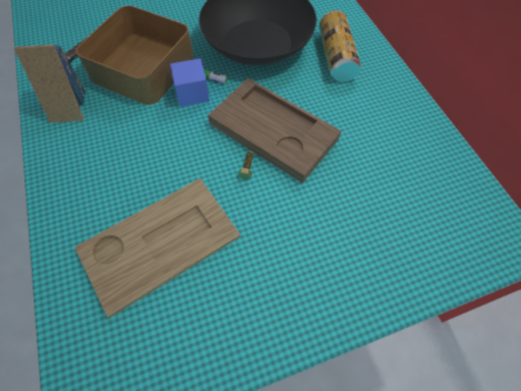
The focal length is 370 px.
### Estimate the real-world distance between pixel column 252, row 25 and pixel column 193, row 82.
22.6 centimeters

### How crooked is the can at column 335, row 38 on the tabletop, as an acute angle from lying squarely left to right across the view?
85 deg

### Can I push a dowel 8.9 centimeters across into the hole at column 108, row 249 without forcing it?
no

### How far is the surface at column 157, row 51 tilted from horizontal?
0 deg

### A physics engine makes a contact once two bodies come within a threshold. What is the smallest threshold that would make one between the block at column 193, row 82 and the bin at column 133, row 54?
0.7 centimeters

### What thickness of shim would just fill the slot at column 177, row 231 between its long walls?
4.3 centimeters

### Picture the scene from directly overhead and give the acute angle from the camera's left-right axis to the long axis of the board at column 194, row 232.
34 deg

